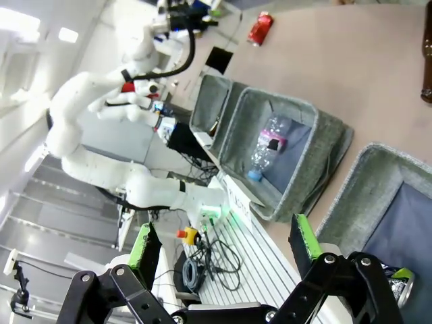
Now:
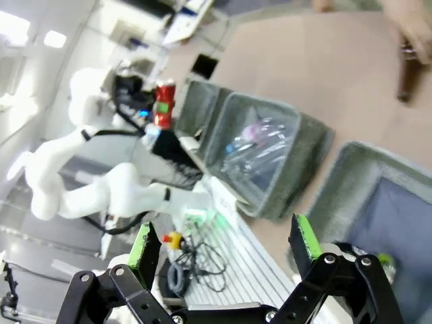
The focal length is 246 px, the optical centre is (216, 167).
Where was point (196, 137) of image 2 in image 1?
[210, 132]
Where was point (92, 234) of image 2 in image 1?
[109, 225]
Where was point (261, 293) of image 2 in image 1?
[274, 294]
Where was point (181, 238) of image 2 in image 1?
[197, 234]
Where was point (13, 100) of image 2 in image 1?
[27, 96]
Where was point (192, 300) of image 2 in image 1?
[206, 297]
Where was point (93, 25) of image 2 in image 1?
[106, 20]
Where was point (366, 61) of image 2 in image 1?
[386, 55]
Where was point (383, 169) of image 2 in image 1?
[405, 175]
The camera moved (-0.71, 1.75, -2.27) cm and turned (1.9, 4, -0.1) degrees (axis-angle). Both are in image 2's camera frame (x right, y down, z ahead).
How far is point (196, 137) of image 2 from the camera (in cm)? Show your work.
Same point in image 1: (210, 132)
Lens distortion: small
With the camera's turn undone = (210, 132) rotated by (-1.9, -4, 0.1) degrees = (193, 140)
Disparity in x = 193 - 196 = -3 px, too small to triangulate
Estimated depth ~ 95.2 cm
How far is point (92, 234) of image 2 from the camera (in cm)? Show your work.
Same point in image 1: (109, 225)
Lens distortion: too large to triangulate
Estimated depth ~ 370.2 cm
